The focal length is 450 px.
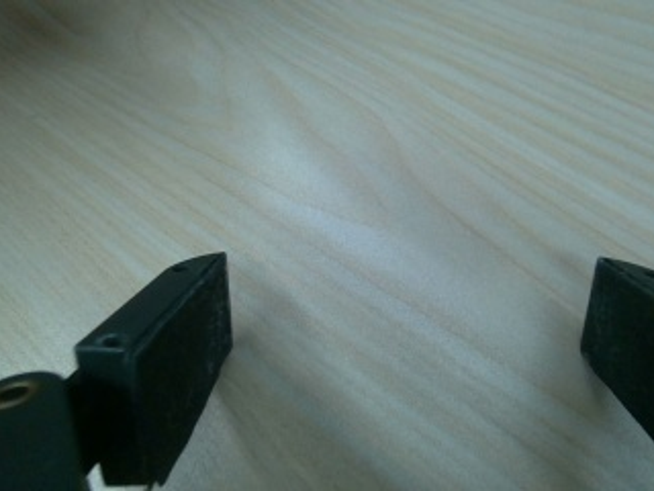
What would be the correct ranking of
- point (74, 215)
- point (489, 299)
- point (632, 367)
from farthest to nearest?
1. point (74, 215)
2. point (489, 299)
3. point (632, 367)

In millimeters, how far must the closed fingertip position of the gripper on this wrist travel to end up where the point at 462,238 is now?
19

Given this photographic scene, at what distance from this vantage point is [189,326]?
7.1 cm

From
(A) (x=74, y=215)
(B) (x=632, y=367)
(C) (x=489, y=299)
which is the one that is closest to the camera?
(B) (x=632, y=367)

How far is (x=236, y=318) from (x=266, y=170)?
4.3 centimetres

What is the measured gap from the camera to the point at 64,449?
4.7 centimetres

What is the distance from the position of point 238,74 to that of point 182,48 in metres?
0.024

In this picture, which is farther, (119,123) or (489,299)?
(119,123)

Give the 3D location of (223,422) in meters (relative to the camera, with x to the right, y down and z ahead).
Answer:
(-0.022, 0.038, 0.097)

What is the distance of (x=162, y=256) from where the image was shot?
0.117 metres

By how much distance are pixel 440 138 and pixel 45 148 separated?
0.116m

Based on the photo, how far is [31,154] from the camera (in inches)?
5.36

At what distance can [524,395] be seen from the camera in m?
0.094

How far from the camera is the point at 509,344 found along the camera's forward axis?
9.9 centimetres

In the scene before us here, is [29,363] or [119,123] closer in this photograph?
[29,363]

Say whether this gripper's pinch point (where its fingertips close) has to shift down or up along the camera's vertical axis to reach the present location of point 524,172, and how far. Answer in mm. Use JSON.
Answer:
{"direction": "up", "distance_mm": 27}

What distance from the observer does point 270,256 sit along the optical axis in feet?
0.376

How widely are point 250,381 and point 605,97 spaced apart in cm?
13.3

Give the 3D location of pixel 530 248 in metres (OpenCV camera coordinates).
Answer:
(0.052, 0.001, 0.110)

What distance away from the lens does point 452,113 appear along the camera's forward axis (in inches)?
5.24

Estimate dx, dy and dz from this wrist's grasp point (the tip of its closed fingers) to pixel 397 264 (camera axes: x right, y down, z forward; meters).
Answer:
(0.000, -0.002, 0.000)

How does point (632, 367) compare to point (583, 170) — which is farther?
point (583, 170)

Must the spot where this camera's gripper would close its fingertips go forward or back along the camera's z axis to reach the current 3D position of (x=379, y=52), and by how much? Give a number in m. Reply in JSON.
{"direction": "forward", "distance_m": 0.037}

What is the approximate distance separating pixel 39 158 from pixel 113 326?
3.87 inches

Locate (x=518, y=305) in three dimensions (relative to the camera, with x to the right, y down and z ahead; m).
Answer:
(0.046, 0.015, 0.103)

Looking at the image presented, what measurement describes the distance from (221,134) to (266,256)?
0.044m

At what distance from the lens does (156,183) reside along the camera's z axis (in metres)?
0.128
